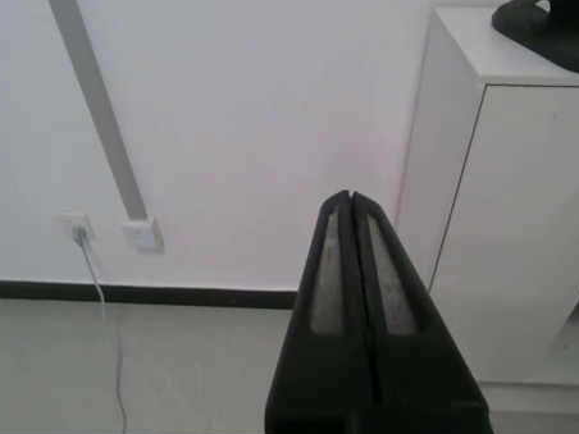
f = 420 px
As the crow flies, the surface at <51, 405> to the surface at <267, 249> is 62 centimetres.
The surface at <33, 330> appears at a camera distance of 116 centimetres.
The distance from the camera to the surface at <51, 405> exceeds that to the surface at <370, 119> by 23 centimetres.
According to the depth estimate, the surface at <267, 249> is 103 centimetres from the camera.
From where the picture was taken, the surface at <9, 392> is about 104 centimetres away.
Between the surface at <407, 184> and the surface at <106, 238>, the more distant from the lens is the surface at <106, 238>.
